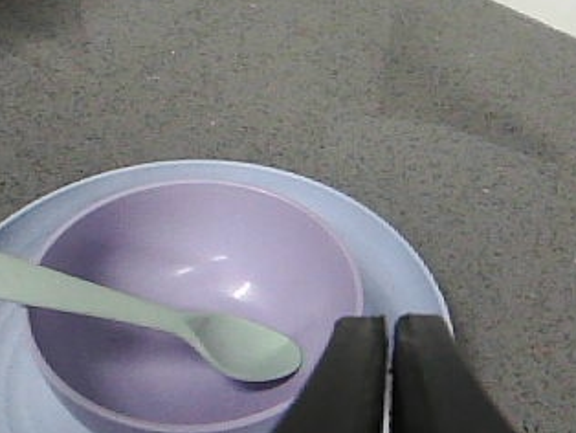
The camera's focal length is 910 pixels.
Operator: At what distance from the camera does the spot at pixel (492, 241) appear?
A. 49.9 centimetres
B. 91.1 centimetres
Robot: A. 49.9 centimetres
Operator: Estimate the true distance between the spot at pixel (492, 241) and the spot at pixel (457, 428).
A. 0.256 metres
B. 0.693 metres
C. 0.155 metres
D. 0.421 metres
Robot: D. 0.421 metres
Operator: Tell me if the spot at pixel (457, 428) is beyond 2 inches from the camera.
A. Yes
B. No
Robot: A. Yes
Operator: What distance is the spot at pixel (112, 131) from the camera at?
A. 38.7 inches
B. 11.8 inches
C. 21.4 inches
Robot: C. 21.4 inches
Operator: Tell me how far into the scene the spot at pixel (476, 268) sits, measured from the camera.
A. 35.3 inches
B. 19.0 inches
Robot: B. 19.0 inches
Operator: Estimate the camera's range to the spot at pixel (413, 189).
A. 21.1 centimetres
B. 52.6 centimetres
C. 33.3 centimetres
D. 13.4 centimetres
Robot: B. 52.6 centimetres
